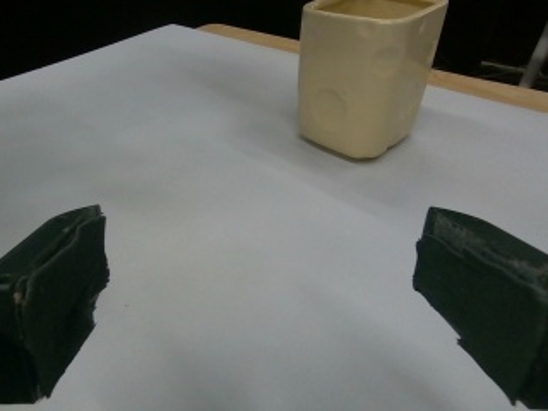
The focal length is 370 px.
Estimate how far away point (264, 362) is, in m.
0.184
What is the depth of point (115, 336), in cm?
20.1
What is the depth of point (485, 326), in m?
0.071
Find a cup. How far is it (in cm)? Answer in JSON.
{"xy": [370, 38], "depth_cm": 23.9}
